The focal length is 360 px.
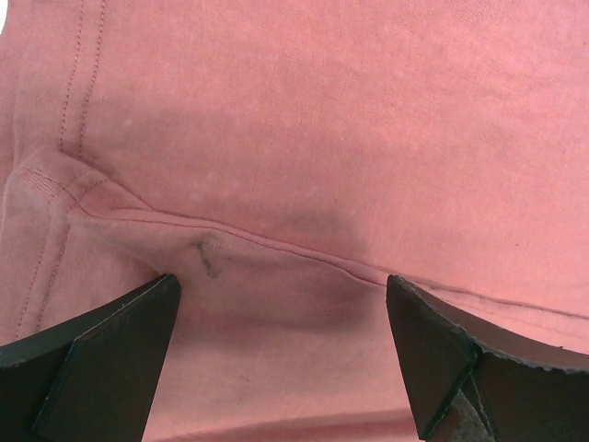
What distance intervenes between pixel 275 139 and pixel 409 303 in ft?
0.254

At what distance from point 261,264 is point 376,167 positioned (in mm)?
62

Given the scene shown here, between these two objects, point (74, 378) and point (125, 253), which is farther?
point (125, 253)

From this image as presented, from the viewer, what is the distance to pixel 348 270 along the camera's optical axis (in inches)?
6.09

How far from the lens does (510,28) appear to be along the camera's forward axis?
0.481 ft

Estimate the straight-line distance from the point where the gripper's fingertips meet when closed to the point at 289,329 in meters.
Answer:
0.022

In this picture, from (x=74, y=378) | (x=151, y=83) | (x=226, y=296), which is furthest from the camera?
(x=226, y=296)

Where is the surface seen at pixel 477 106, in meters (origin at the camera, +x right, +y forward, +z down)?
(0.075, 0.151, -0.050)

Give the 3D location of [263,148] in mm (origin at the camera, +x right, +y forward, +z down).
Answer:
(-14, 139, -29)

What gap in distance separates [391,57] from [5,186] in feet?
0.496

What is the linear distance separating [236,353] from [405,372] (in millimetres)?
70

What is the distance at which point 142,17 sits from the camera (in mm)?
122

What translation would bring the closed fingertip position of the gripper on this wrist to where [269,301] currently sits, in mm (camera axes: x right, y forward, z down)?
(-5, 2, 8)

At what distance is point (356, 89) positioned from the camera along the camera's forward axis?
0.140 meters

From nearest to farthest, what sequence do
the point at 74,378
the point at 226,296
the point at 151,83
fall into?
the point at 74,378 < the point at 151,83 < the point at 226,296

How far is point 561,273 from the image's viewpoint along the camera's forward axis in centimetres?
18.3

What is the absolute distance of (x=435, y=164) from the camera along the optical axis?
15.4 cm

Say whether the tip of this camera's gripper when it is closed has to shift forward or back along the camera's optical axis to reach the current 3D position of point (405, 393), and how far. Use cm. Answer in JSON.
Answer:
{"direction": "forward", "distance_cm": 2.5}

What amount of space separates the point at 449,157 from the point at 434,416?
103mm

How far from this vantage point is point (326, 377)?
162mm

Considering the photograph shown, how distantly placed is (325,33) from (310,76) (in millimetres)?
16

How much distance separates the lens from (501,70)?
149 mm

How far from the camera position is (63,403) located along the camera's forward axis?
75 millimetres

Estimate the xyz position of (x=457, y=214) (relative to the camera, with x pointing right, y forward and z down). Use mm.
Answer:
(71, 161, -4)

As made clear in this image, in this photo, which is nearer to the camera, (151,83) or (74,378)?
(74,378)

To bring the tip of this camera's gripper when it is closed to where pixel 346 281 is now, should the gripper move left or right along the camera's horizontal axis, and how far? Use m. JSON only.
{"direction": "right", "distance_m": 0.028}
